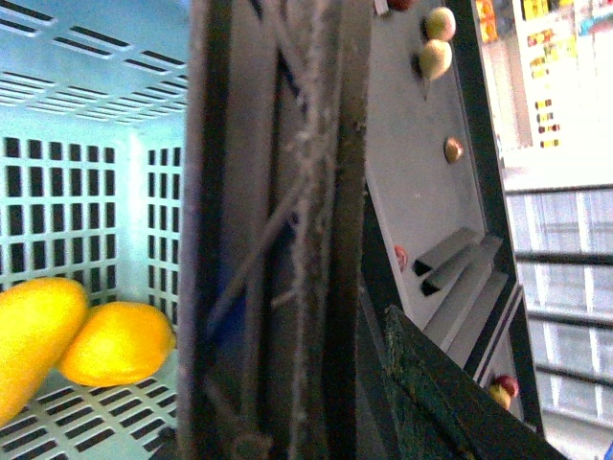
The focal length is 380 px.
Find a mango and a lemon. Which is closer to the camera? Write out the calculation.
Mango: pixel (34, 335), depth ≈ 25.0 cm
Lemon: pixel (120, 342), depth ≈ 29.1 cm
Compare the depths: 25.0 < 29.1
Closer to the camera: mango
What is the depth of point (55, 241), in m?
0.307
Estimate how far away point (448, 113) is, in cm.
108.1
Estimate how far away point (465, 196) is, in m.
1.158
